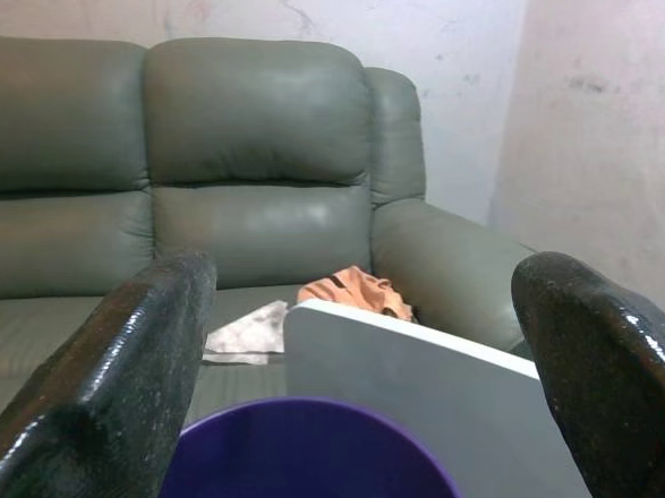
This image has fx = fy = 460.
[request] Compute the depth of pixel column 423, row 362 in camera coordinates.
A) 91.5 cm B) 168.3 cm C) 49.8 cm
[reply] C
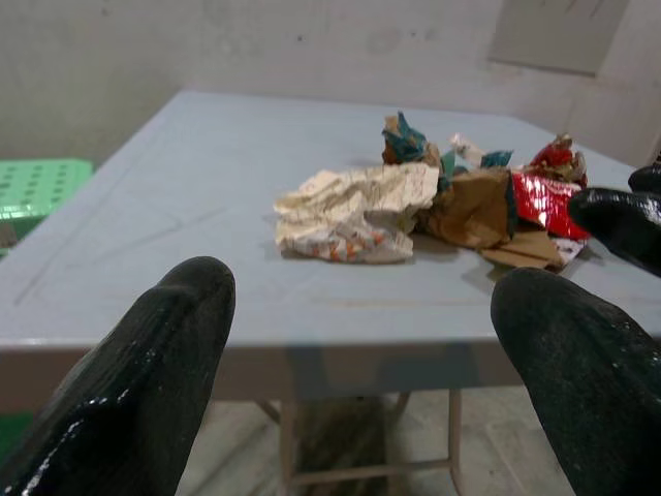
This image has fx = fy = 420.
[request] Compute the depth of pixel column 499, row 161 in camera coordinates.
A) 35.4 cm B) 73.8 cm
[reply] A
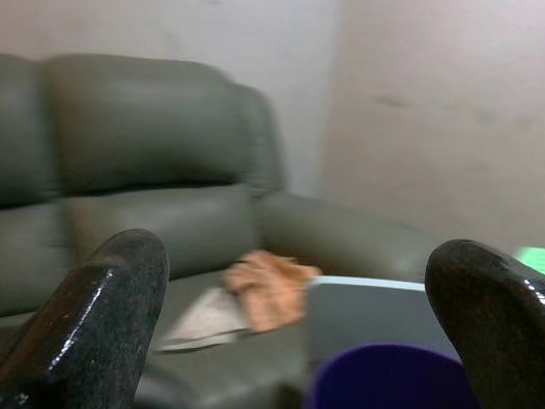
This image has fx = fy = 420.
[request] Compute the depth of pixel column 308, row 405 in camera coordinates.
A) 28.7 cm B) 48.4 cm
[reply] B
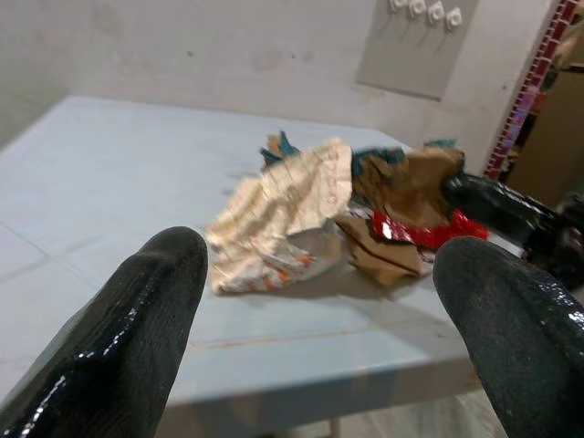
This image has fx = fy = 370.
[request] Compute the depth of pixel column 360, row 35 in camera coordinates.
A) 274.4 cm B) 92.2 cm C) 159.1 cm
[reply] B
